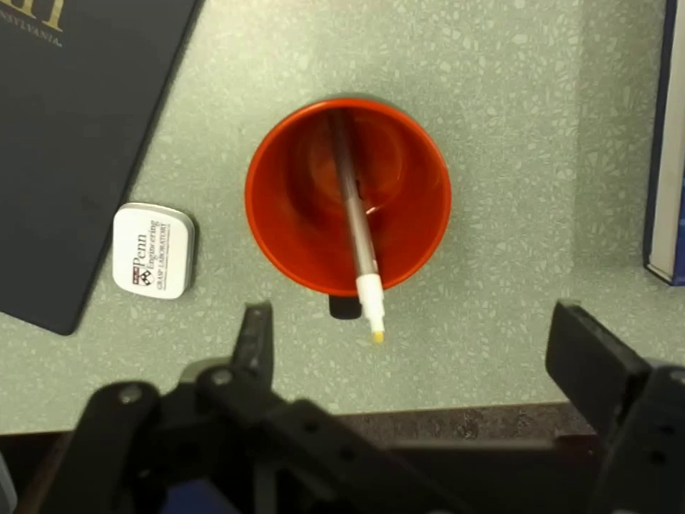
The mug at (308, 210) lies at a distance from the pen at (357, 231) of about 61 mm.
From where the picture was taken, the mug at (308, 210) is about 297 mm away.
Relative to the camera, the point at (490, 469) sits at a depth of 92 mm.
